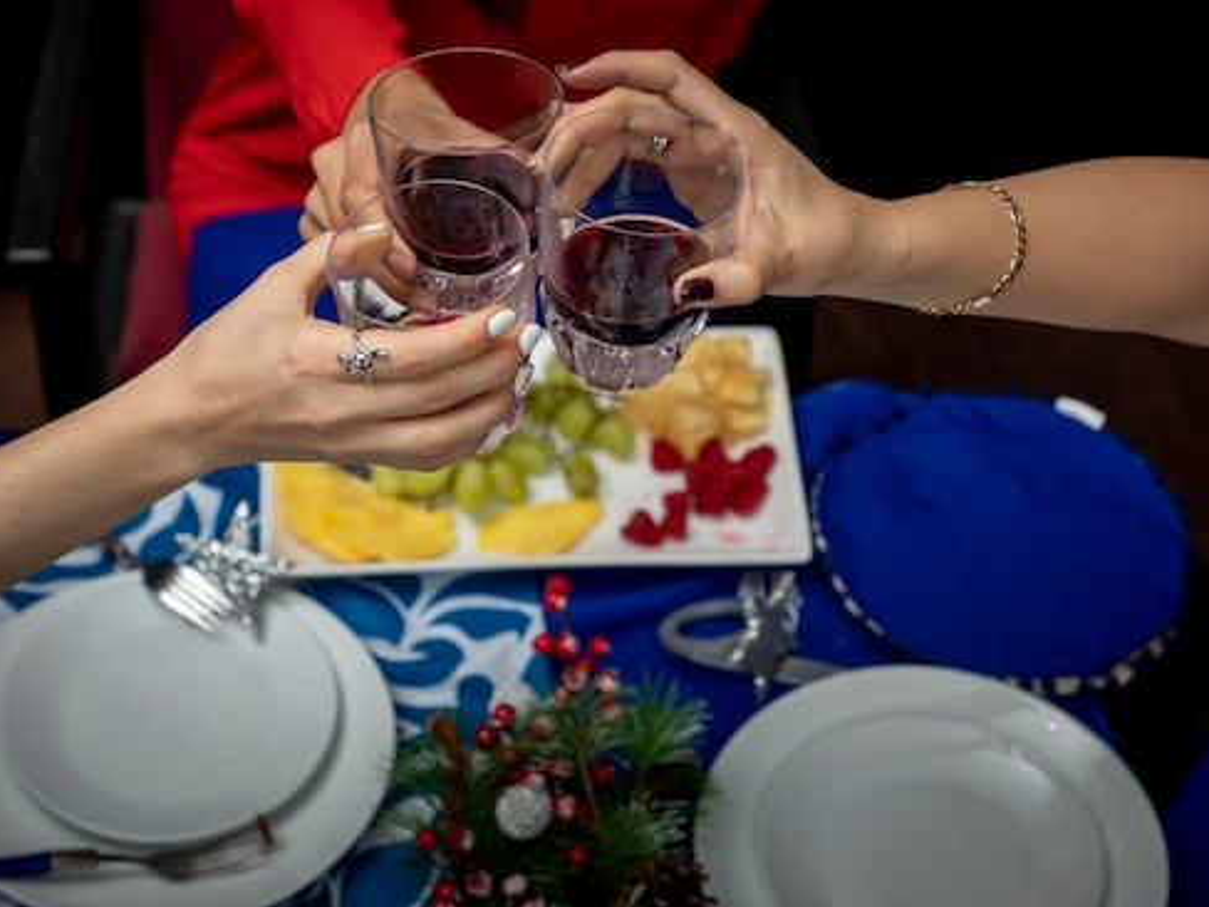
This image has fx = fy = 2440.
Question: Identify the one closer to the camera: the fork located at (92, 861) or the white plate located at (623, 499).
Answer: The fork.

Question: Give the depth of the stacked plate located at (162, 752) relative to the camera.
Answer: 136.2cm.

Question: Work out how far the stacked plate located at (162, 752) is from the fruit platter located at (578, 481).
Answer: 31.6cm.

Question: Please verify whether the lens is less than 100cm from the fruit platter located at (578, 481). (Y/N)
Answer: N.

